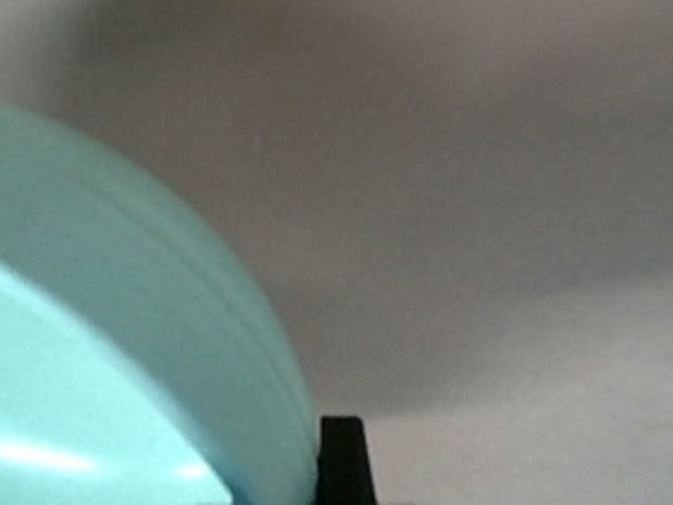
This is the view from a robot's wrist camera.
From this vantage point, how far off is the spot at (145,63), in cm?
20.4 cm.
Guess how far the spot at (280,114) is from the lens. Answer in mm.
205 mm.
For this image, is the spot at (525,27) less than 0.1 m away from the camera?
No.
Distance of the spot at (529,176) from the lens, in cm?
20.1 cm.
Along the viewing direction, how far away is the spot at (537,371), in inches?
9.3 in.
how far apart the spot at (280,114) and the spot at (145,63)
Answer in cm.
3.2 cm.
